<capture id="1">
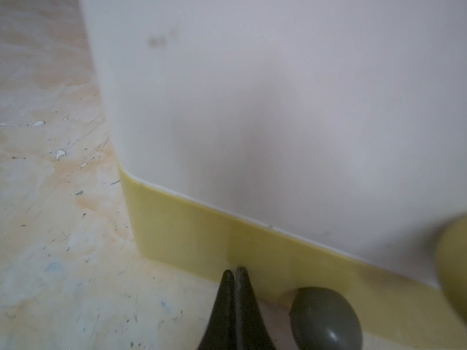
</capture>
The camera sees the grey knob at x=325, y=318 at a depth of 0.088 m.
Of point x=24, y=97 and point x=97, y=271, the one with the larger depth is point x=24, y=97.
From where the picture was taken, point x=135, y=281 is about 0.110 m away.
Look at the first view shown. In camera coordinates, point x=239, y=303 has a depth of 0.073 m.
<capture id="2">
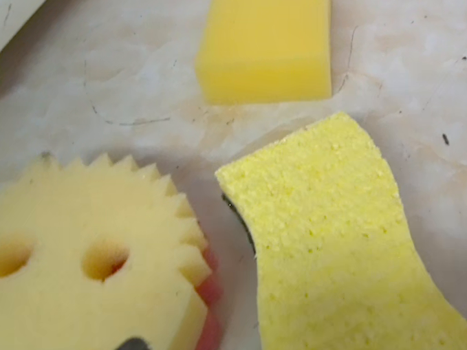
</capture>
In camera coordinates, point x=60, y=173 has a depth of 0.210 m.
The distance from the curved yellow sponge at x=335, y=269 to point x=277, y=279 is 0.021 m.
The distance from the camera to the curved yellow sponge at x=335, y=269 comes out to 0.173 m.
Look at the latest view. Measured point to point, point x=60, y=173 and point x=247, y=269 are 0.083 m apart.
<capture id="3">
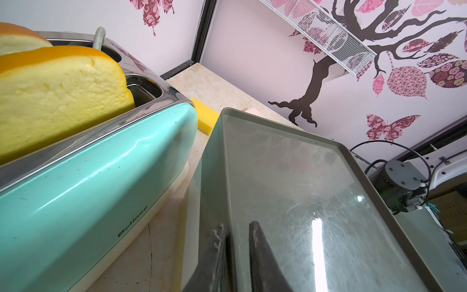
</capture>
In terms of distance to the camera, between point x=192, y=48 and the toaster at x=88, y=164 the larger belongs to point x=192, y=48.
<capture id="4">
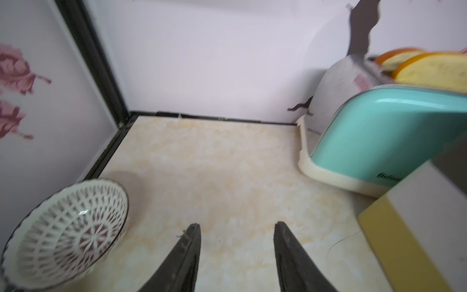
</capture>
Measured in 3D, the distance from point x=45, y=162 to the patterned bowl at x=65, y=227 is 0.131 m.
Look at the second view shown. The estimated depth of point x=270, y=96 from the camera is 0.261 m.
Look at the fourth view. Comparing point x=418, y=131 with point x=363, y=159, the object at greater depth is point x=363, y=159.
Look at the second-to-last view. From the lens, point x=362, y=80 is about 0.631 m away.
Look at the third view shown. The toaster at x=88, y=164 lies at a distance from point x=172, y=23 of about 0.522 m.
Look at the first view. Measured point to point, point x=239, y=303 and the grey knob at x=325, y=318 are 0.043 m apart.
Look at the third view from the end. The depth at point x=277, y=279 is 0.176 m.
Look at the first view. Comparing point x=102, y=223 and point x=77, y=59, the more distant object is point x=77, y=59.
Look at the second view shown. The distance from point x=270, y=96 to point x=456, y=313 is 0.149 m.
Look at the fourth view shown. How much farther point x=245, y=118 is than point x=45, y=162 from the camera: 0.198 m.
